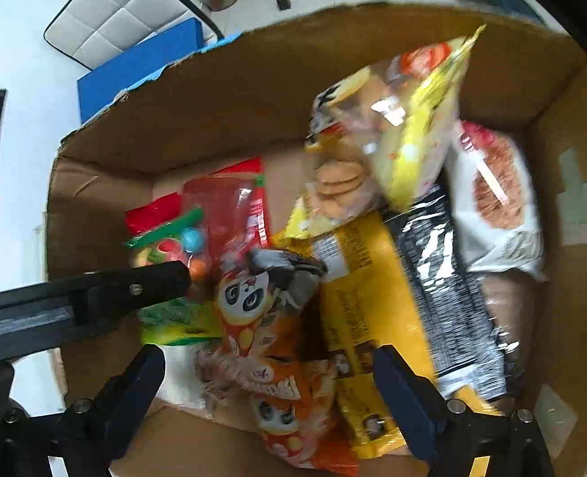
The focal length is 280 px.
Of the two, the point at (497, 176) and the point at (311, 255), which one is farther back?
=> the point at (311, 255)
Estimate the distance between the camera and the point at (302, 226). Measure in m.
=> approximately 0.137 m
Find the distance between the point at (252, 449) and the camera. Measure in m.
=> approximately 0.159 m
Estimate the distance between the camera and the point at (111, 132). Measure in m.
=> approximately 0.129 m
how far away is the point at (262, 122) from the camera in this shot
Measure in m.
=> approximately 0.146 m
